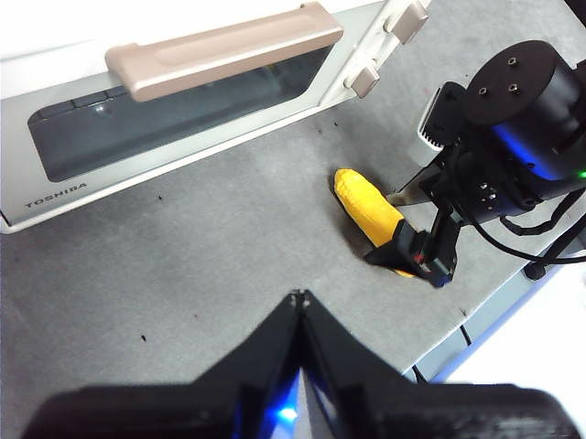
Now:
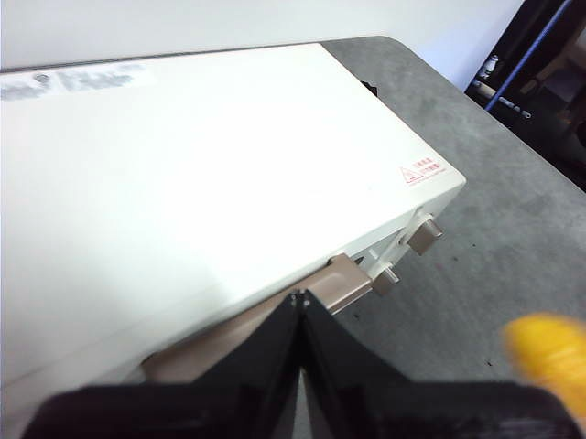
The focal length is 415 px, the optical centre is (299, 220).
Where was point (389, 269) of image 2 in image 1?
[372, 67]
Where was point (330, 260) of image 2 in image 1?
[302, 4]
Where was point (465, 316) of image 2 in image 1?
hidden
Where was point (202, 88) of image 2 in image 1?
out of view
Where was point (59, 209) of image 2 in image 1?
out of view
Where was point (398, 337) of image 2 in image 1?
[372, 147]
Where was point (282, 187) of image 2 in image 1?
out of view
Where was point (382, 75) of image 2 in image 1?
out of view
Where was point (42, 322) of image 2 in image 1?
out of view
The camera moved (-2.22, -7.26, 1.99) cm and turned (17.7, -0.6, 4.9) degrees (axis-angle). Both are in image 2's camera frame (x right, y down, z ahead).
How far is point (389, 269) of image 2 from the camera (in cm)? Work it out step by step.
Match in image 1: (372, 67)
Lens distortion: small
Corrected for the turn = (372, 67) rotated by (-17.7, 0.6, -4.9) degrees = (365, 196)
Shift in y = 196 - 269 = -73 px
Pixels from centre = 196 - 220 = -24 px
Depth = (focal length * move down - pixels from centre * move ahead) / shift = (415 * (-7.26) - (-24) * 1.99) / (-73) = (-3012.9 - (-47.76)) / (-73) = -2965.14 / (-73) = 40.6 cm
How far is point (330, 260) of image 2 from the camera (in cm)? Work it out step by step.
Match in image 1: (302, 4)
Lens distortion: small
Corrected for the turn = (302, 4) rotated by (-17.7, 0.6, -4.9) degrees = (294, 149)
Shift in y = 149 - 260 = -111 px
Pixels from centre = 149 - 220 = -71 px
Depth = (focal length * move down - pixels from centre * move ahead) / shift = (415 * (-7.26) - (-71) * 1.99) / (-111) = (-3012.9 - (-141.29)) / (-111) = -2871.61 / (-111) = 25.9 cm
